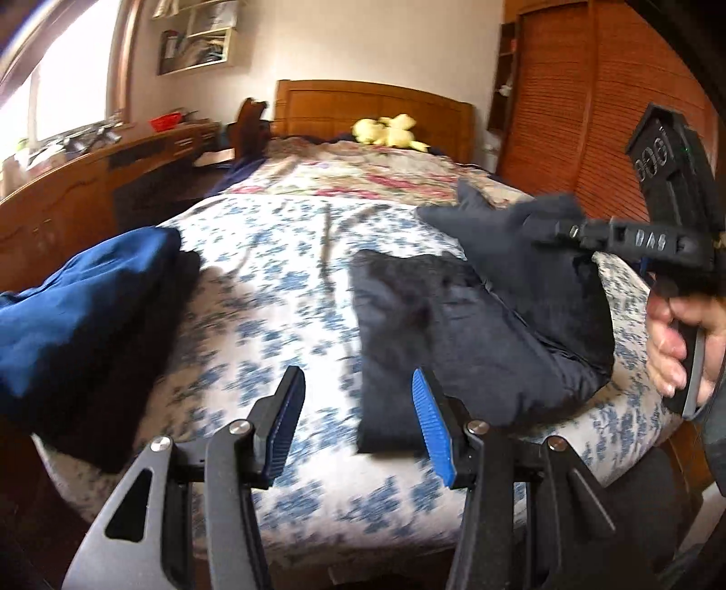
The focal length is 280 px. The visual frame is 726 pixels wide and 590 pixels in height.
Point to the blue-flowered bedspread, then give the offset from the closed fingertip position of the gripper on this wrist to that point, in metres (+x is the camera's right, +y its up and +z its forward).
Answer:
(282,282), offset (-0.119, 0.064, 0.278)

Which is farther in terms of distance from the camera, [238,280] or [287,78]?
[287,78]

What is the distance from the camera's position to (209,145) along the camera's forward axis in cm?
146.2

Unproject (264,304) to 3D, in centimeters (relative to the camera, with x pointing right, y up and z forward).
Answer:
(-13.1, -0.4, 36.3)

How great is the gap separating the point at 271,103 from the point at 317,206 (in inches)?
59.83

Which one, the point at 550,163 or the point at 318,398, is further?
the point at 550,163

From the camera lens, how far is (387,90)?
1543mm

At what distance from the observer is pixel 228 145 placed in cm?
149.4

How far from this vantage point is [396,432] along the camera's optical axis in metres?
0.185

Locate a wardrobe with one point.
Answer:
(590, 113)

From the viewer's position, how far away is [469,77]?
1516 millimetres

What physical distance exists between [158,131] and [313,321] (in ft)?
5.864

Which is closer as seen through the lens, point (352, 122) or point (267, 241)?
point (267, 241)

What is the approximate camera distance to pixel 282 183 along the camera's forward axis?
88.4 cm

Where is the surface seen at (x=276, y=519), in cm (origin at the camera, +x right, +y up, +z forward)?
(-6.3, -16.2, 15.4)

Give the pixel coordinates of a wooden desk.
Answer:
(91,181)

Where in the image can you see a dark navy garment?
[458,327]

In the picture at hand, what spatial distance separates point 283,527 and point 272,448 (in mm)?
154

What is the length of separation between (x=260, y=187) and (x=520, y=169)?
5.019ft

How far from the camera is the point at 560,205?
16.5cm

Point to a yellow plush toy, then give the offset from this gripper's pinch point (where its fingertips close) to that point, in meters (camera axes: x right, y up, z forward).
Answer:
(389, 132), offset (0.188, 1.126, 1.425)

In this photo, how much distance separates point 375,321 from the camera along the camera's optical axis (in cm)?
28.2
